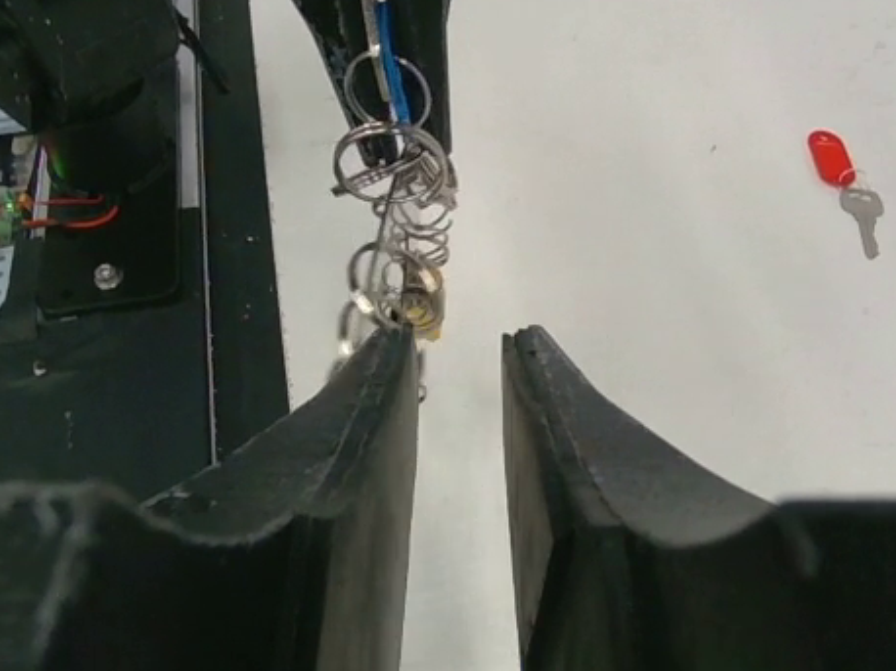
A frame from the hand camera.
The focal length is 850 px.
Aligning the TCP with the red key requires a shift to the right.
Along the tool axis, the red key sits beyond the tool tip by 28.9 centimeters.
